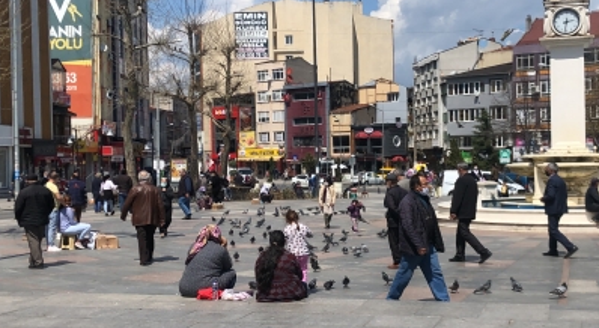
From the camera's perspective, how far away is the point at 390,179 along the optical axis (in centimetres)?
1447

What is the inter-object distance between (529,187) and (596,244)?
18.8m

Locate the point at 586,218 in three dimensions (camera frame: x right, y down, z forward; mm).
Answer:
(7252, 1389, 21707)

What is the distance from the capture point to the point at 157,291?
11931mm

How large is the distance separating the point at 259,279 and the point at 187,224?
15.7 m

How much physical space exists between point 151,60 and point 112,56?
32.2m

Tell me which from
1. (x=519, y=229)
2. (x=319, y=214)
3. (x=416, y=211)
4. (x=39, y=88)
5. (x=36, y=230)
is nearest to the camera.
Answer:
(x=416, y=211)

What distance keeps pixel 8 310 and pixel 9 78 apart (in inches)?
1696

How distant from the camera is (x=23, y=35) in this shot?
2081 inches

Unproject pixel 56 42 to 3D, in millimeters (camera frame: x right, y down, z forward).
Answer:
(-17450, -8690, 62912)

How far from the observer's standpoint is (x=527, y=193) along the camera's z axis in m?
33.1

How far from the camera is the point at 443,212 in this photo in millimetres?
26417

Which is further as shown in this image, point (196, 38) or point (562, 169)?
point (196, 38)

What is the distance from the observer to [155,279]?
43.6 feet

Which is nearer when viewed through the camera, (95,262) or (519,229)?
(95,262)

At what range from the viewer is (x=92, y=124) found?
68.4m

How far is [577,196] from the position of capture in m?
26.0

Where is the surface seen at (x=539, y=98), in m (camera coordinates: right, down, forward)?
(20.29, -5.53, 72.88)

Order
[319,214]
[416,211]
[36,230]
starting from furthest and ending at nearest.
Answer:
1. [319,214]
2. [36,230]
3. [416,211]

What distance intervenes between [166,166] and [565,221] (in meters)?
56.7

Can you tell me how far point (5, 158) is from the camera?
173 feet

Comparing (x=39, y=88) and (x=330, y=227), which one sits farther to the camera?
(x=39, y=88)

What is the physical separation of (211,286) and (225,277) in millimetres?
203
